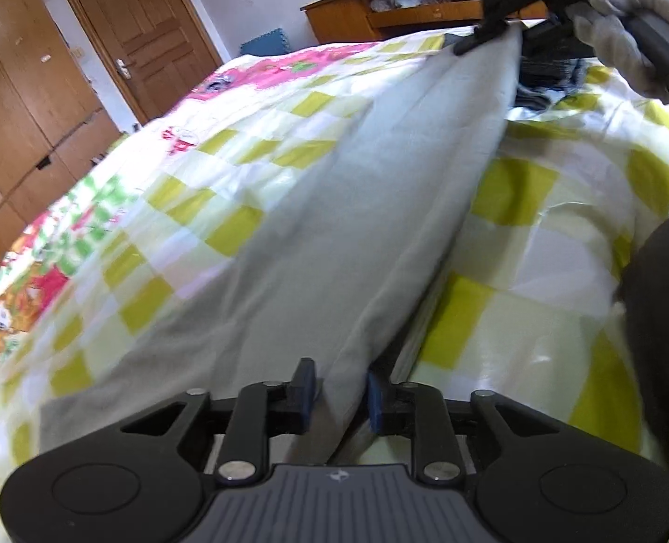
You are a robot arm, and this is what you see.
Given the spot at (x=303, y=41) and the spot at (x=504, y=307), the farther one from the lens is the spot at (x=303, y=41).
The spot at (x=354, y=390) has a depth from the camera of 0.134 m.
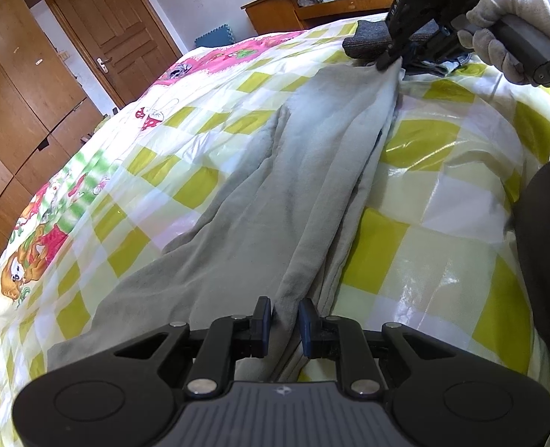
Given the spot at (x=188, y=279) and the spot at (x=187, y=204), the farther one from the lens is the spot at (x=187, y=204).
The spot at (x=286, y=63) has a depth from the camera of 0.434 m.
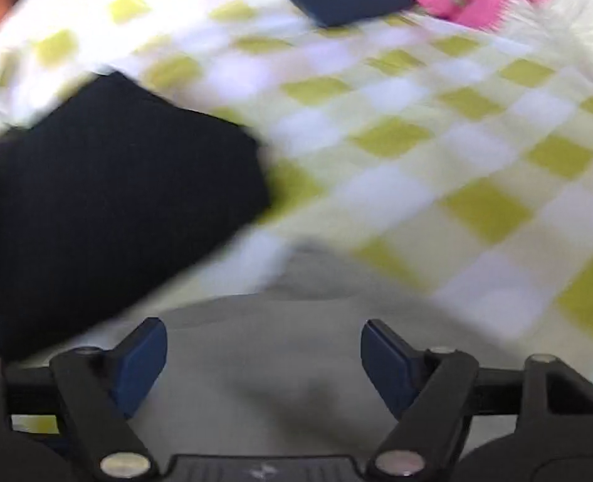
Given the spot at (x=182, y=19) and the spot at (x=89, y=241), the farther one from the lens is the spot at (x=182, y=19).
The spot at (x=531, y=122) has a depth from the camera of 0.390 m.
